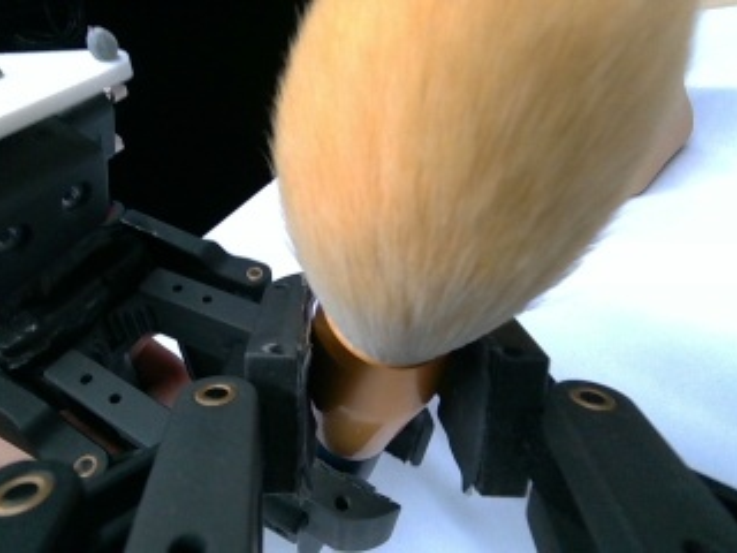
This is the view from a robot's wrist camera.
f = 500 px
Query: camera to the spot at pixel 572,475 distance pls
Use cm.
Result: The estimated depth of the spot at pixel 572,475 from the camera is 6.3cm.
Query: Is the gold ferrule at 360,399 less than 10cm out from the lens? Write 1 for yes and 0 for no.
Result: 1
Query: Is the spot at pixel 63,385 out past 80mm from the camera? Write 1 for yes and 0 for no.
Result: 1
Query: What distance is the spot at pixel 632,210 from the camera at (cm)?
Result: The distance from the camera to the spot at pixel 632,210 is 25.3cm.
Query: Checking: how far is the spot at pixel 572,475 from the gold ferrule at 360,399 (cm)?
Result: The real-world distance between the spot at pixel 572,475 and the gold ferrule at 360,399 is approximately 3.5cm.
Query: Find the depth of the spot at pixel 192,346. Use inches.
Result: The camera is separated from the spot at pixel 192,346 by 6.1in.
